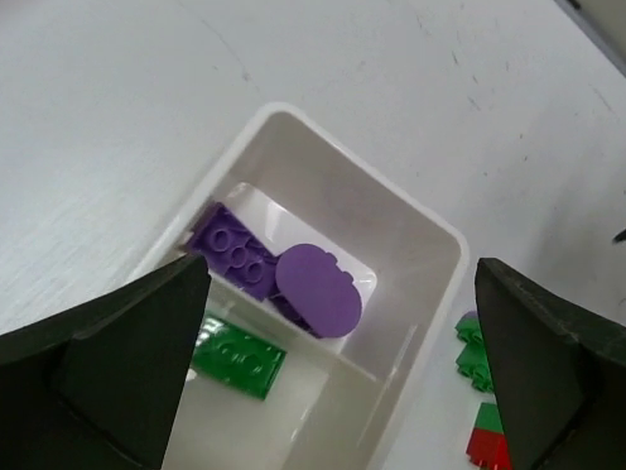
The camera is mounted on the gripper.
**Is the purple lego seen at (319, 298) on the gripper's right or left side?**
left

**can u tell if the green lego seen at (230, 355) is left or right of gripper**
left

**Find: distance between gripper tips and the green brick seen at (487, 418). I need it in inches.**
10.5

